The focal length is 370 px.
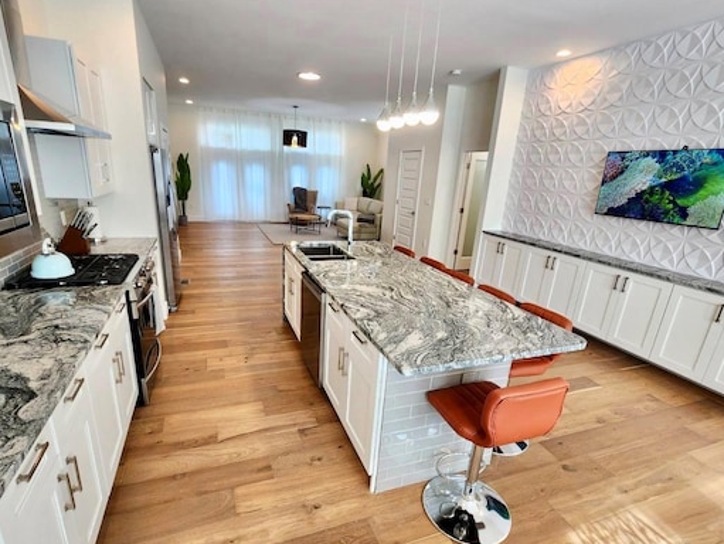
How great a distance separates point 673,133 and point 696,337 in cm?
174

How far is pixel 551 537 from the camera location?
1703 mm

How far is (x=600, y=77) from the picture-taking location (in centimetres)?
400

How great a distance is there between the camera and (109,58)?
119 inches

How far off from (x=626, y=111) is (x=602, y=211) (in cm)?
93

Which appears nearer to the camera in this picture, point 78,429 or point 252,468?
point 78,429

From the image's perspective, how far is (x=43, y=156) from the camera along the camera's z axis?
243 centimetres

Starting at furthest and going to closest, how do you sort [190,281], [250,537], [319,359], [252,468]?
[190,281] → [319,359] → [252,468] → [250,537]

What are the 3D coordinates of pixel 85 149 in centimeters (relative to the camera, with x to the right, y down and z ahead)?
(-183, -80, 247)

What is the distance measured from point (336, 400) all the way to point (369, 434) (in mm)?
524

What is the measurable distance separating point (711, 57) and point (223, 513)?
15.3ft

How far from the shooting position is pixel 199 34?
158 inches

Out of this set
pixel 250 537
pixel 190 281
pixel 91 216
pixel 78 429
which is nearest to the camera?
pixel 78 429

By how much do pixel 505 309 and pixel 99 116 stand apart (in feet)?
10.7

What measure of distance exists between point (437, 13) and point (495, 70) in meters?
1.90

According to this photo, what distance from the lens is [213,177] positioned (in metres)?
9.94

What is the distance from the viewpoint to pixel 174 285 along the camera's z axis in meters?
4.03

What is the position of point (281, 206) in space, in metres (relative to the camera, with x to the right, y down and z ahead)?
(-2.32, -1.82, 10.69)

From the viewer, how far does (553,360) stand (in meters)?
2.16

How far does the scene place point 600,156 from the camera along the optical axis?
157 inches

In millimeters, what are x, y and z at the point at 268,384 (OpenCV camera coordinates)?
(-707, 854, 2730)

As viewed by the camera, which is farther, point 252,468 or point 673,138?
point 673,138
